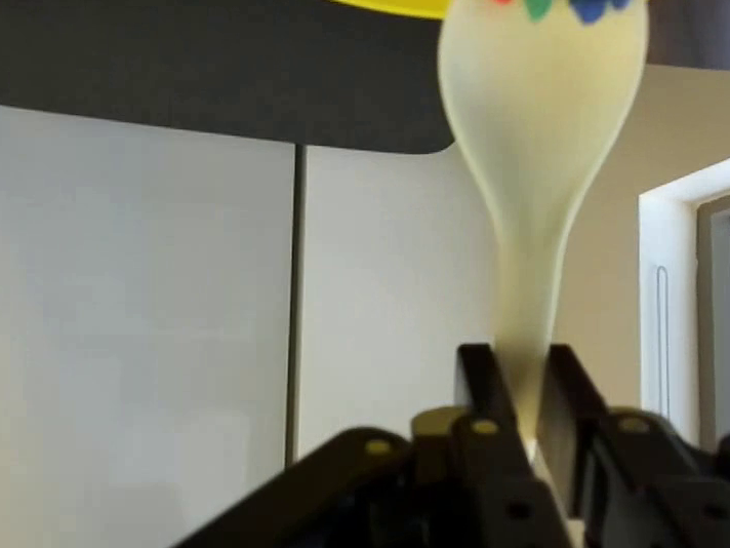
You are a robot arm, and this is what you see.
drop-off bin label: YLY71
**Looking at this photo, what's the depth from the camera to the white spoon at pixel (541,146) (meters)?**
Somewhere near 0.15 m.

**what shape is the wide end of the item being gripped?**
it's rounded, like an oval that tapers into the handle.

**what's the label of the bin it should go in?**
YLY71

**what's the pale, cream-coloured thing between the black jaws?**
it looks like a plastic spoon.

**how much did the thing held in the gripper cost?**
can't tell from the photo

